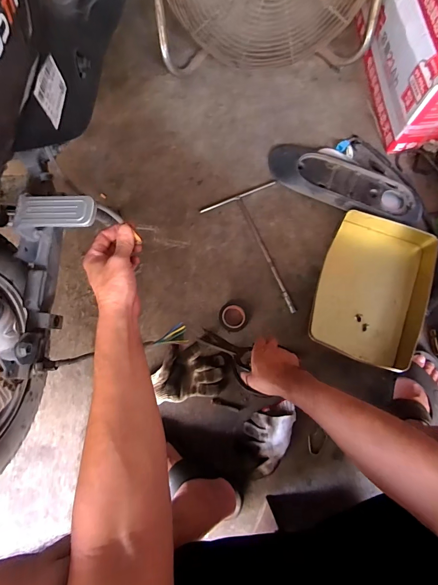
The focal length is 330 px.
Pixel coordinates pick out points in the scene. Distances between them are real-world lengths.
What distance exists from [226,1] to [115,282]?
642 millimetres

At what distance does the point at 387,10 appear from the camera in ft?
2.433

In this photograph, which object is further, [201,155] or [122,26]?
[122,26]

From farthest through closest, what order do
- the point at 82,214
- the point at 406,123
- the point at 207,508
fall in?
the point at 406,123
the point at 207,508
the point at 82,214

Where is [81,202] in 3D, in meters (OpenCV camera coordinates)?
(-0.168, -0.110, 0.398)

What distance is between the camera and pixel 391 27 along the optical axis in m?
0.739

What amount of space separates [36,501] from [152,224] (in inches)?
24.33

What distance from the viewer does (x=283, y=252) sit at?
0.756 meters

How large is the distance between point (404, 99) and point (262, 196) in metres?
0.369

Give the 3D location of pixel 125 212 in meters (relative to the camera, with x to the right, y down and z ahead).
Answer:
(-0.216, -0.184, 0.758)

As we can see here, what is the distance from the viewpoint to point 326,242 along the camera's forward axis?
751 mm

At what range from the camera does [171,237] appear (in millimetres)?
754

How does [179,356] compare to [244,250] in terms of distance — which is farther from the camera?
[244,250]

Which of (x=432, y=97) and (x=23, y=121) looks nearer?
(x=23, y=121)

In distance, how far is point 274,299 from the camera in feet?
2.373

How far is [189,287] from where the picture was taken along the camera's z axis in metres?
0.730

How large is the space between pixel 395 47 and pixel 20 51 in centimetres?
76.4

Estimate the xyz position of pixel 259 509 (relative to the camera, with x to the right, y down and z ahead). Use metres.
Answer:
(0.078, 0.422, 0.637)

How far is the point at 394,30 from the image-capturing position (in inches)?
28.64

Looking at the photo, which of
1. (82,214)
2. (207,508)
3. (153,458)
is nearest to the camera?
(153,458)

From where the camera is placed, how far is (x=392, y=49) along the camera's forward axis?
2.451 feet

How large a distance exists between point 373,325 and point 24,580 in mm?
690

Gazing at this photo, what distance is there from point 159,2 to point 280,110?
35.3 cm
